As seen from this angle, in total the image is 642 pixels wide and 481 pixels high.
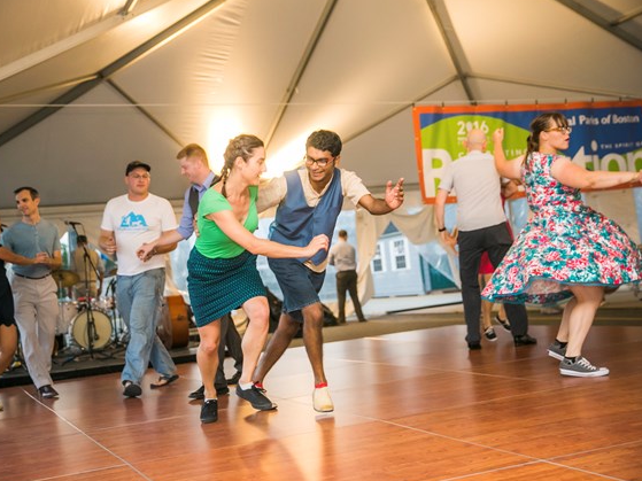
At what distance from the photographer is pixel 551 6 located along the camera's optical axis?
11359mm

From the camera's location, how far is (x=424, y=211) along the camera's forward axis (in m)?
15.7

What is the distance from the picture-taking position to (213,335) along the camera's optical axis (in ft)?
14.7

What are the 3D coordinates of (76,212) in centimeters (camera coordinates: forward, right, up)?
(1276, -375, 42)

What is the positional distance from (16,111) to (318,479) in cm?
976

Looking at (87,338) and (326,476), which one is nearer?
(326,476)

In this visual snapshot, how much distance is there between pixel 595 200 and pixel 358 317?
4554 millimetres

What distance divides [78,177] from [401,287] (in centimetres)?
1558

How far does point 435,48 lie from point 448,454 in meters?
10.4

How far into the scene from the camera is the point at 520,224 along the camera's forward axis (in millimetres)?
15638

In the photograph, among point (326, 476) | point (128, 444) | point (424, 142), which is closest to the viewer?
point (326, 476)

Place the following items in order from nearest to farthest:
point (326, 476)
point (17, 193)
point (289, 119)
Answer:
point (326, 476)
point (17, 193)
point (289, 119)

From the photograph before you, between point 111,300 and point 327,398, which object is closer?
point 327,398

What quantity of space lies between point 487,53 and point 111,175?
5.95 meters

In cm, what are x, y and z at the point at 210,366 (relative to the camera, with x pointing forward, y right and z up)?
(453, -60, -69)

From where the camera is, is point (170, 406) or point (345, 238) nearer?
point (170, 406)

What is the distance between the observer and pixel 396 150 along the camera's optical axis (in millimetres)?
14128

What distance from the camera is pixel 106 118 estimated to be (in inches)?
471

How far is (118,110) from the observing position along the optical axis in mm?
11923

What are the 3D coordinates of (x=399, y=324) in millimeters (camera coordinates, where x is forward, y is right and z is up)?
(13198, 1229, -1321)

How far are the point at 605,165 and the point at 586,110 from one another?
784mm

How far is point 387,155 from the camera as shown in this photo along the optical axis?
14094 millimetres

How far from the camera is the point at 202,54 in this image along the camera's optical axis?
11.1m
